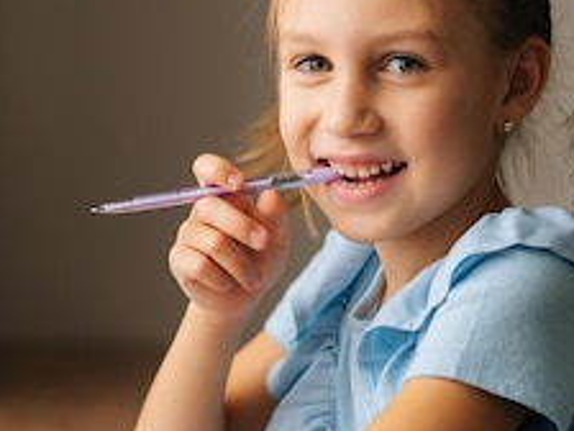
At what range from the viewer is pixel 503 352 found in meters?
1.02

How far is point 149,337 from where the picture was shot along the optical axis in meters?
2.59

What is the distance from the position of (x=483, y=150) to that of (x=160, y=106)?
4.74 feet

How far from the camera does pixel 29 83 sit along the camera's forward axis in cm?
256

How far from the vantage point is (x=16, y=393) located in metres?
1.99

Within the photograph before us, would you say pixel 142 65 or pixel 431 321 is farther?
pixel 142 65

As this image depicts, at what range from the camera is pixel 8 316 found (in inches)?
101

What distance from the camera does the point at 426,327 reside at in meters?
1.13

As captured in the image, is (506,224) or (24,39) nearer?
(506,224)

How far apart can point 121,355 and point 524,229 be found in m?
1.40

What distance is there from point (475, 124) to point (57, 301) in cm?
149

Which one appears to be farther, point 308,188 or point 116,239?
point 116,239

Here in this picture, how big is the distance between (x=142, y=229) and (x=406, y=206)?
1.45 m

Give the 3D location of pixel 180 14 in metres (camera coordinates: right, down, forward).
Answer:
(-0.15, -0.28, 2.59)

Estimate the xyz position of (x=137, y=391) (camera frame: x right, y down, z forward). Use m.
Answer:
(-0.17, 0.19, 2.05)

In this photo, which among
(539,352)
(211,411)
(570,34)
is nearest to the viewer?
(539,352)

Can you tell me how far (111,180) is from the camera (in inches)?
102

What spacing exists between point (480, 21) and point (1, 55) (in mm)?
1479

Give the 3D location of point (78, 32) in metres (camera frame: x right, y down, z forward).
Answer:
(-0.29, -0.26, 2.57)

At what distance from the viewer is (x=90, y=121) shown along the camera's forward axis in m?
2.58

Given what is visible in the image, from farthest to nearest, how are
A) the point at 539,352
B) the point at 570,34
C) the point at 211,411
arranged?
1. the point at 570,34
2. the point at 211,411
3. the point at 539,352

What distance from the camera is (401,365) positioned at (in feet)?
3.82

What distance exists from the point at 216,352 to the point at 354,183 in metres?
0.18
